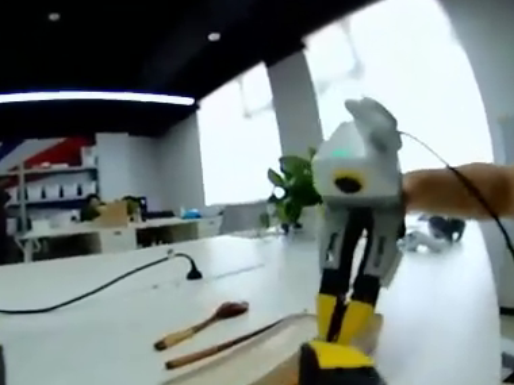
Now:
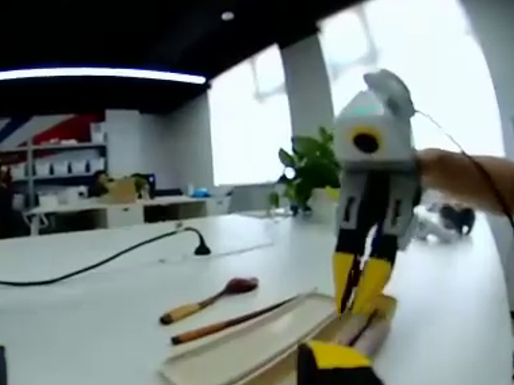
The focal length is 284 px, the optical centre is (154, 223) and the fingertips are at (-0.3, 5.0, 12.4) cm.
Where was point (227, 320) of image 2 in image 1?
[219, 344]
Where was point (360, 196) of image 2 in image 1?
[343, 231]
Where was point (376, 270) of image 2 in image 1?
[358, 310]
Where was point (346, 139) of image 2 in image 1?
[328, 181]
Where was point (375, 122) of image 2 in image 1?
[357, 164]
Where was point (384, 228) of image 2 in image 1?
[367, 268]
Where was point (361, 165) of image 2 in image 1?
[345, 202]
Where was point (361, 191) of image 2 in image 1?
[345, 226]
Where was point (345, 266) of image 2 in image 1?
[329, 306]
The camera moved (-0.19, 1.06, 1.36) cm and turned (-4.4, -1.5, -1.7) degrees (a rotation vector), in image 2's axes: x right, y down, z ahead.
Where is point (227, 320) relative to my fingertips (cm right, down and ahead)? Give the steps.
Match in image 1: (219, 344)
Lens distortion: too large to triangulate
Depth by eye ≈ 28.7 cm
Right of the camera ≈ 7.9 cm
Down from the camera ≈ 10.5 cm
Offset = (right, down, depth) − fingertips = (7.9, 10.5, 28.7) − (-0.3, 5.0, 12.4) = (8.2, 5.5, 16.3) cm
Between the fingers? no
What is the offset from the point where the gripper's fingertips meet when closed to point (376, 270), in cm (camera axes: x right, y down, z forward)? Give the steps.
Match in image 1: (358, 310)
Lens distortion: too large to triangulate
Depth by eye ≈ 16.2 cm
Right of the camera ≈ 16.7 cm
Down from the camera ≈ 3.6 cm
Offset = (right, down, depth) − fingertips = (16.7, 3.6, 16.2) − (-0.3, 5.0, 12.4) = (17.0, -1.4, 3.8) cm
Between the fingers? no
